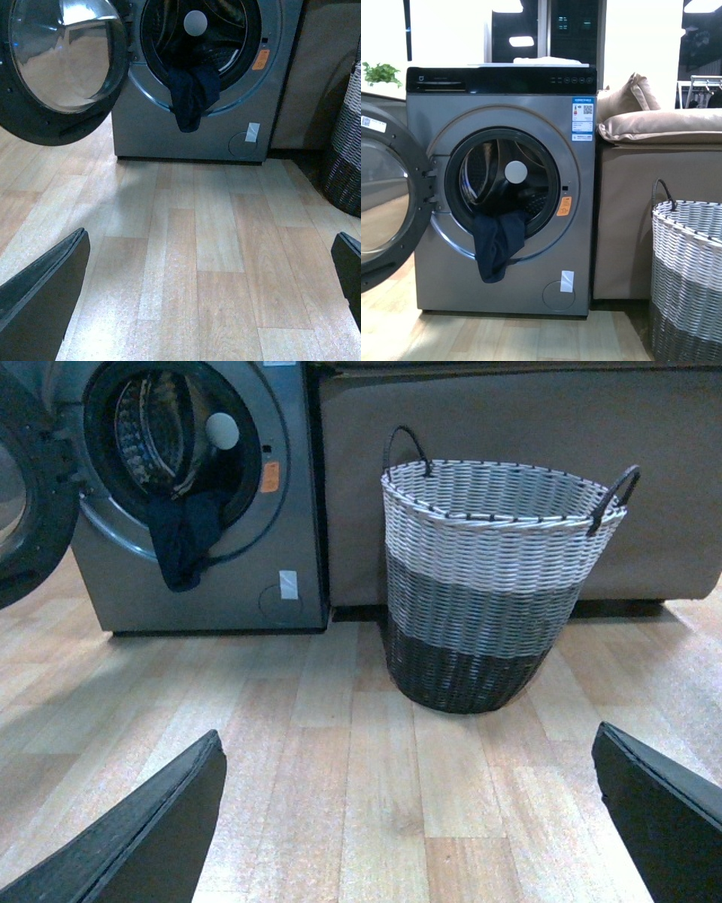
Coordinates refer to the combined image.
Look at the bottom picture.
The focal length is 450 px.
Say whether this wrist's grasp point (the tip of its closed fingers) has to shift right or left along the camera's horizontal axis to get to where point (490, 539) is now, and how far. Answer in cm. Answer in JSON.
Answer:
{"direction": "right", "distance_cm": 19.3}

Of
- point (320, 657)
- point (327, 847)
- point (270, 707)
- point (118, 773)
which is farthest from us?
point (320, 657)

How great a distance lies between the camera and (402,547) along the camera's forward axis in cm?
79.6

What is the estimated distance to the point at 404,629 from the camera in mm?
883

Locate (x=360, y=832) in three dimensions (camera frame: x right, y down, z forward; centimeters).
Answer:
(-0.2, 30.4, 69.7)

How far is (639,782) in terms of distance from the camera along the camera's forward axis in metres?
0.084

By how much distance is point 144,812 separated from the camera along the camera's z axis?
3.00 inches

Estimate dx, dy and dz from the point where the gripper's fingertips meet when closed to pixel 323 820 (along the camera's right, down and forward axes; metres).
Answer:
(-0.067, 0.270, 0.619)

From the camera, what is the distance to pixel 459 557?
71.8 centimetres

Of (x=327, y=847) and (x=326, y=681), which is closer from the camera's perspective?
(x=327, y=847)

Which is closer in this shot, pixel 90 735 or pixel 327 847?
pixel 327 847

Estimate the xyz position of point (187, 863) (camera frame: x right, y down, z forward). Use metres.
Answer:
(-0.033, 0.044, 0.086)

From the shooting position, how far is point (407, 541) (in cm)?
77.8

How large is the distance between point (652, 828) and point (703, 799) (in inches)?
0.48

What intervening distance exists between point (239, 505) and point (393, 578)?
395mm

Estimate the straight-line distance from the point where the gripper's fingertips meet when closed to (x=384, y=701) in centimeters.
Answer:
87.7

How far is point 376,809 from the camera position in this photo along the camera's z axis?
2.416 feet

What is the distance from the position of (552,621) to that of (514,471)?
1.169ft

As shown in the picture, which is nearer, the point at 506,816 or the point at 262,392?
the point at 506,816

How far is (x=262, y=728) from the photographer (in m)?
0.910

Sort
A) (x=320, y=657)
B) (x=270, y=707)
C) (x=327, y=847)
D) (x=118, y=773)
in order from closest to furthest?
(x=327, y=847)
(x=118, y=773)
(x=270, y=707)
(x=320, y=657)

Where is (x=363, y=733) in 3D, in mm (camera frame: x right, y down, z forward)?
(5, 189, 888)

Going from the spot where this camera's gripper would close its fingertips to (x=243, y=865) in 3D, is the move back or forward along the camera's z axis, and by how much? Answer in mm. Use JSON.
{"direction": "forward", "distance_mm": 545}

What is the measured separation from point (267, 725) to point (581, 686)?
685mm

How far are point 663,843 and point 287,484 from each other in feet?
3.201

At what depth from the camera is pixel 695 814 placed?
0.235ft

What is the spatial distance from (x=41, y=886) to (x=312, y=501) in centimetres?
97.7
